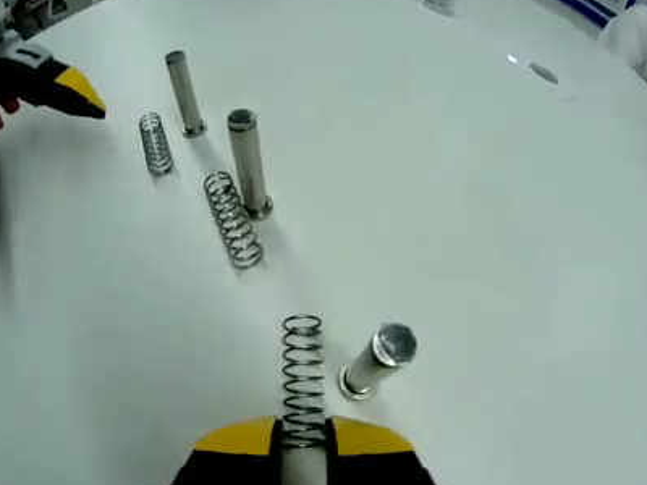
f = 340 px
pin in frame:
yes
spring visible:
yes
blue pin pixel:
no blue pin in view
more distant: the spot at x=384, y=235 or the spot at x=317, y=377:
the spot at x=384, y=235
lens-to-spot at x=25, y=359 distance:
11.5 cm
